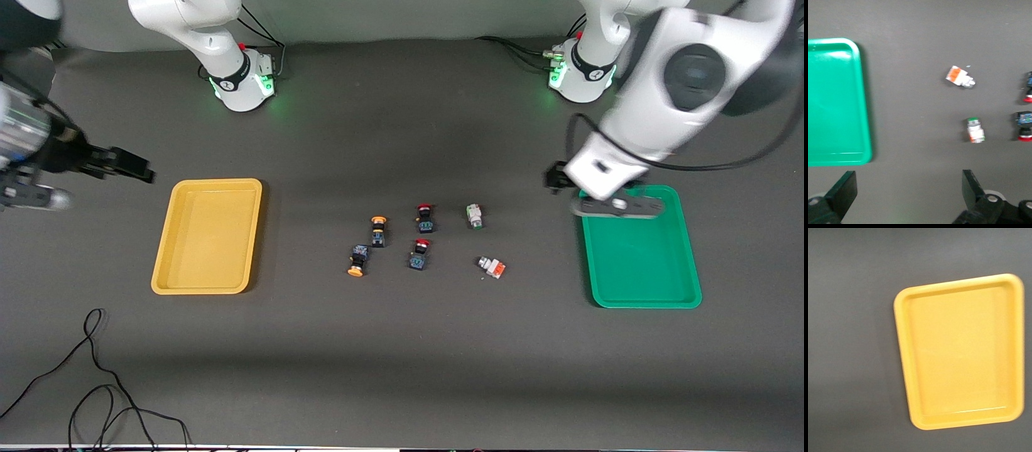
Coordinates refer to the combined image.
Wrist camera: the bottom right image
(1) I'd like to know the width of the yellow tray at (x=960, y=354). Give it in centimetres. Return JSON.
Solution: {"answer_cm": 27.3}
